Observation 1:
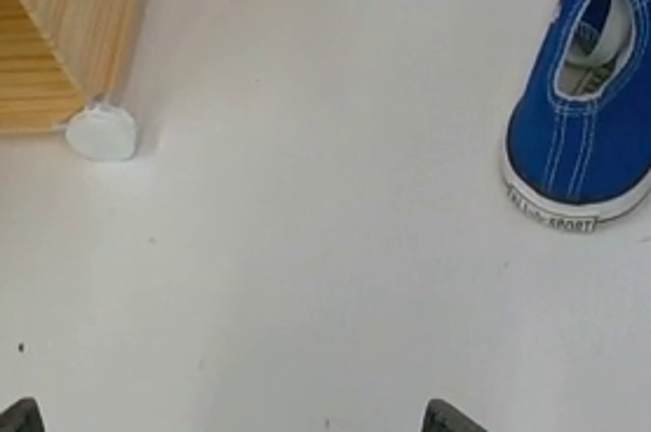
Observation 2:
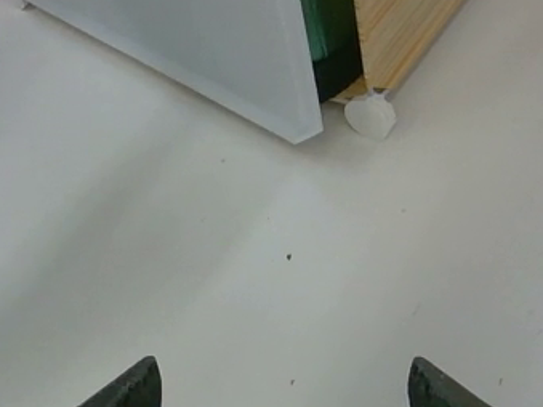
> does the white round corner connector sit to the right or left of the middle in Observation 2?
right
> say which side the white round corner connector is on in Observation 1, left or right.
left
